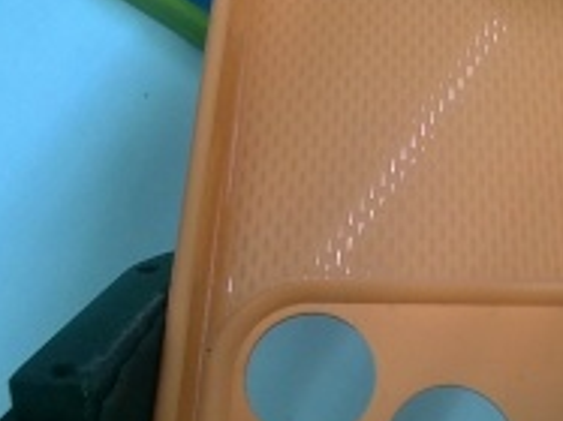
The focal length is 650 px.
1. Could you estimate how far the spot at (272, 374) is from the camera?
Roughly 6.8 inches.
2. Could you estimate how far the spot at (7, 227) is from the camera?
Roughly 7.6 inches.
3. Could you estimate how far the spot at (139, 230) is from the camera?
Roughly 7.5 inches.
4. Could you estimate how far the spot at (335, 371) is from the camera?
Roughly 6.8 inches.
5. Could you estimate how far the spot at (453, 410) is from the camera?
Roughly 6.6 inches.
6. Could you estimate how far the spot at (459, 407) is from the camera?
Roughly 6.6 inches.
